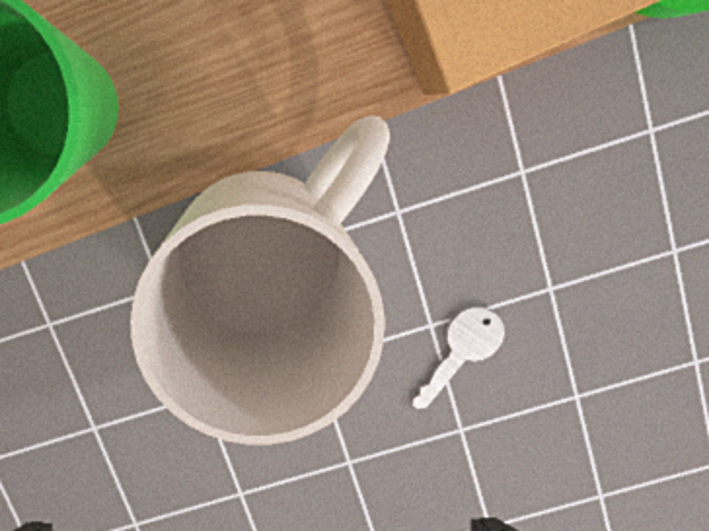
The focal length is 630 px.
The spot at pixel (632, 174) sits 0.297 m from the camera.
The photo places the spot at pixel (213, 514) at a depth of 0.312 m.
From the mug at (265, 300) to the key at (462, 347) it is 0.093 m.
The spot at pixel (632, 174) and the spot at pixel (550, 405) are 0.113 m apart.
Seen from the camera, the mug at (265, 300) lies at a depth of 0.283 m.
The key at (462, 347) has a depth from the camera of 0.303 m.
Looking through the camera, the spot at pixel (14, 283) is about 0.269 m away.
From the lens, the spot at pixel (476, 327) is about 0.301 m away.
